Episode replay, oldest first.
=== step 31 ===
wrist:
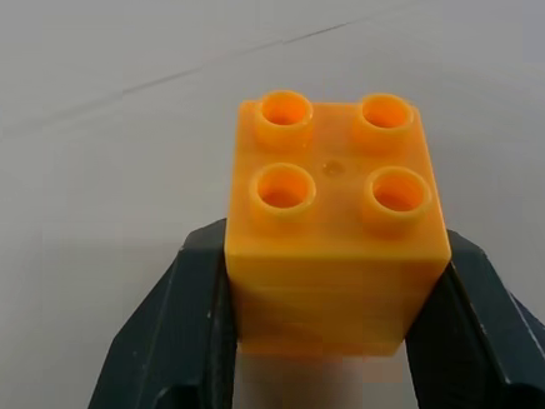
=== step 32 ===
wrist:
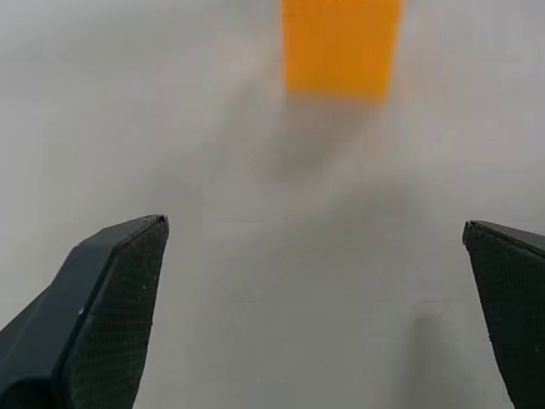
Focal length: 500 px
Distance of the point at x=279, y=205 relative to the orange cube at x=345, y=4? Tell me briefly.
Close to 6.2 centimeters.
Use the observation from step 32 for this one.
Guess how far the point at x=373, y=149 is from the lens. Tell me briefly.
15.5 centimeters from the camera.
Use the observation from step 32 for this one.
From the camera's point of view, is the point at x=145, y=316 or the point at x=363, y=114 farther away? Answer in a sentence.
The point at x=363, y=114 sits farther back.
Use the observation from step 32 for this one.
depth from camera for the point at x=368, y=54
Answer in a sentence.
The depth is 15.5 centimeters.
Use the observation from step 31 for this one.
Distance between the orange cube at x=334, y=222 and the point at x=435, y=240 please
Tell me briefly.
1.5 centimeters or so.
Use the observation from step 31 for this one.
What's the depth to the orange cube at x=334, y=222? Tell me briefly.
About 7.2 centimeters from the camera.
